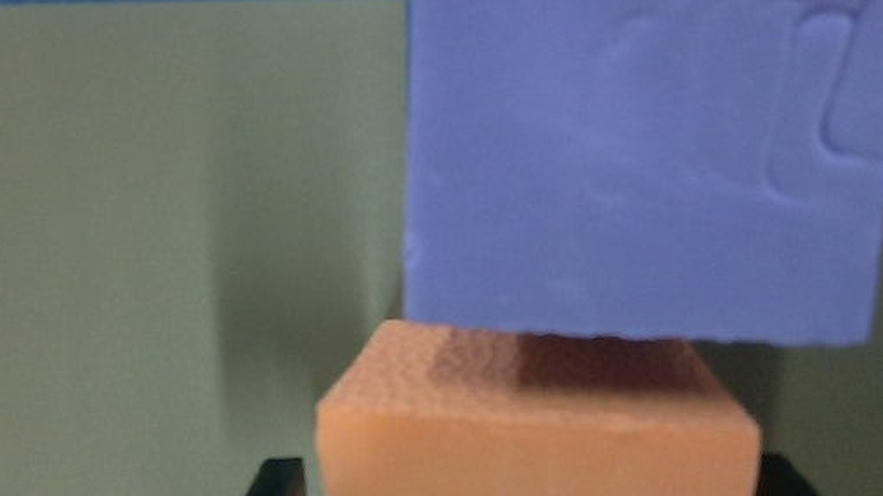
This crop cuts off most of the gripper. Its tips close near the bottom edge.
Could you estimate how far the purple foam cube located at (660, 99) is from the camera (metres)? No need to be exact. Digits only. 0.10
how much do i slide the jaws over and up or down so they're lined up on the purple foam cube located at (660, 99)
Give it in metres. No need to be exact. 0.01 right, then 0.07 up
